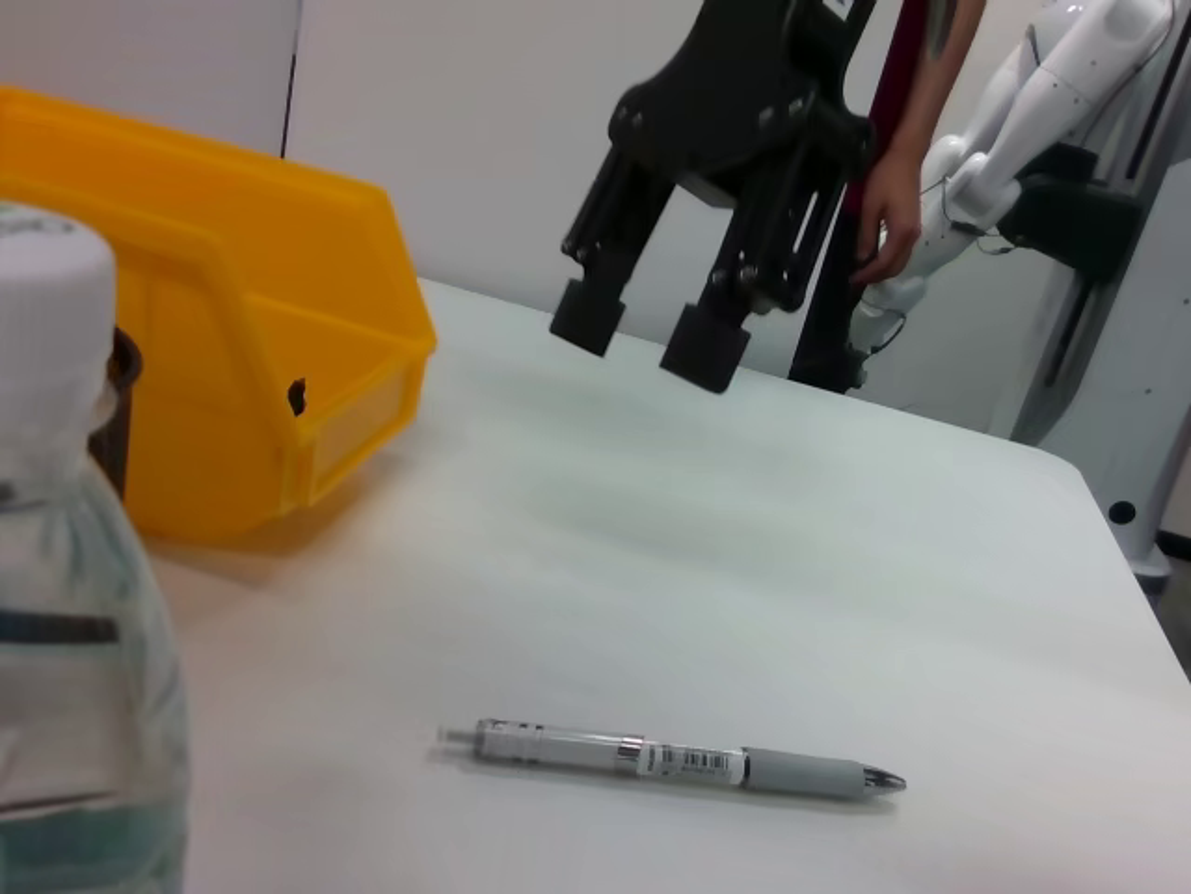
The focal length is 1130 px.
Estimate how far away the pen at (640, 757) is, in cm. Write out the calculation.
Physical size ≈ 14.9 cm
Endpoints: (440, 735), (904, 786)
Size in pixels = √((904 − 440)² + (786 − 735)²) = 467 px
Distance = focal length × physical size / size in pixels = 1130 × 14.9 / 467 = 36.1 cm
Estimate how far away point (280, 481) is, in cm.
38.8
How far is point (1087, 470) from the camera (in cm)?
198.8
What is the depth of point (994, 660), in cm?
47.3
